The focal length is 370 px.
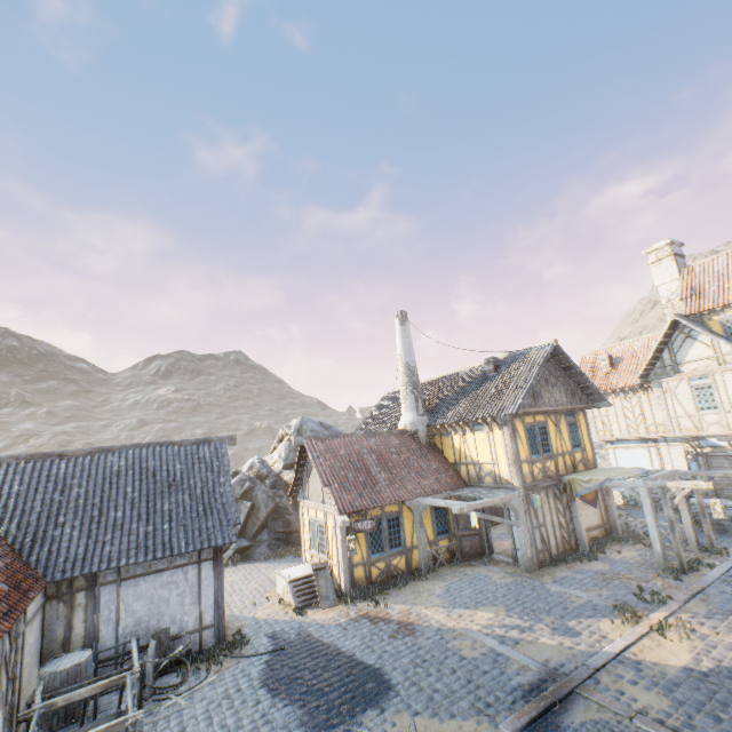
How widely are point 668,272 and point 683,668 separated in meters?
20.4

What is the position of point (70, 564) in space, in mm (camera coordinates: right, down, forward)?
(-7169, 4812, 8875)

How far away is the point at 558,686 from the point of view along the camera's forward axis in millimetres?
7535

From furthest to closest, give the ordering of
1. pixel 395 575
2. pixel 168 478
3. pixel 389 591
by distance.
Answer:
pixel 395 575, pixel 389 591, pixel 168 478

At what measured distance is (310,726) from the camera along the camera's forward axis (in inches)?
285

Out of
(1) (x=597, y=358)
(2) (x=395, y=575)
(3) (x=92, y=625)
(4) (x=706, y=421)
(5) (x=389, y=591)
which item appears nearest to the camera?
(3) (x=92, y=625)

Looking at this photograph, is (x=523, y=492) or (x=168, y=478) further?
(x=523, y=492)

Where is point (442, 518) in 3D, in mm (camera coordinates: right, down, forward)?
(3306, 6636, 15906)

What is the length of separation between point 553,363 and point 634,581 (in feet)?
28.7

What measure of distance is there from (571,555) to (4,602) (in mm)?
16845

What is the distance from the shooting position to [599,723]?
6637mm

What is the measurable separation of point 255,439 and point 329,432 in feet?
178

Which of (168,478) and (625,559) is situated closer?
(168,478)

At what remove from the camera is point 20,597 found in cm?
710

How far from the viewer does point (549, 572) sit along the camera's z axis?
13492mm

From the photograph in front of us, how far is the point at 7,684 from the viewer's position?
654cm

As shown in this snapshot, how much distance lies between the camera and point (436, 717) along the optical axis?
7137mm

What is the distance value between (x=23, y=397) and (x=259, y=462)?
261 ft

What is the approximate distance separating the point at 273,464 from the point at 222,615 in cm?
1201

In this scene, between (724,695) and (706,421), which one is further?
(706,421)

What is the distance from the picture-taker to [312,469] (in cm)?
1580

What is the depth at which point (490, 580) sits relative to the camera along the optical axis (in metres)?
13.3

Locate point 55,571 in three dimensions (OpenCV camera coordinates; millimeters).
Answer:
(-7377, 4878, 8695)
